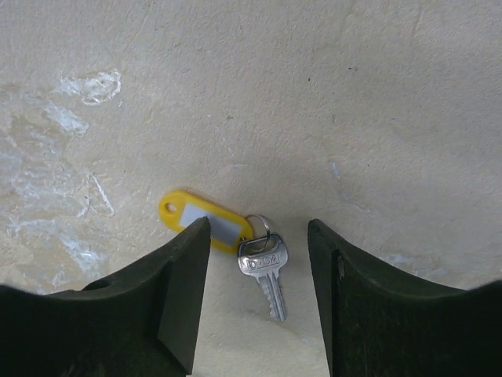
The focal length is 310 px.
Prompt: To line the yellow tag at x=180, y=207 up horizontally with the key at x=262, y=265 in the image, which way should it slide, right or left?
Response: Right.

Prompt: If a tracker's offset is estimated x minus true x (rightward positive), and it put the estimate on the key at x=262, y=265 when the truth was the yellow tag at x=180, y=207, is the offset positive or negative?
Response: Positive.

